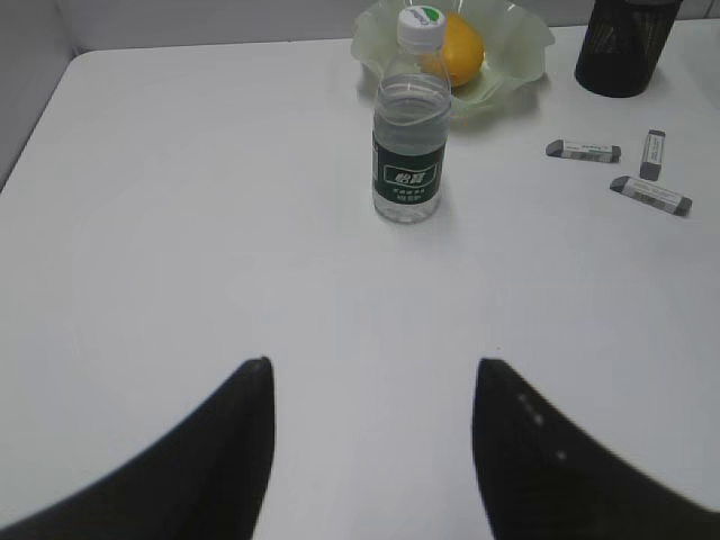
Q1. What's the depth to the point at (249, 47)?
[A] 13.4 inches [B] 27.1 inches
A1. B

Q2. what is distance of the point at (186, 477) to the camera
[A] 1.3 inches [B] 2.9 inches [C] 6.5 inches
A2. B

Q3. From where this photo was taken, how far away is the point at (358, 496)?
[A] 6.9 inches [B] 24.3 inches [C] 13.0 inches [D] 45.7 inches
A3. C

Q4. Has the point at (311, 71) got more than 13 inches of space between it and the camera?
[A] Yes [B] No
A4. A

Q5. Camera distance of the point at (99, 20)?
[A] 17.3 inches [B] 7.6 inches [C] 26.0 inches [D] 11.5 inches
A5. C

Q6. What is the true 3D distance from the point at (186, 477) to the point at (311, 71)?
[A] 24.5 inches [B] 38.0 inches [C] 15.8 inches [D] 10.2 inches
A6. A

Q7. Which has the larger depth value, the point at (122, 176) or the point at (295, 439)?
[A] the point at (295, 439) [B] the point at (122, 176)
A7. B

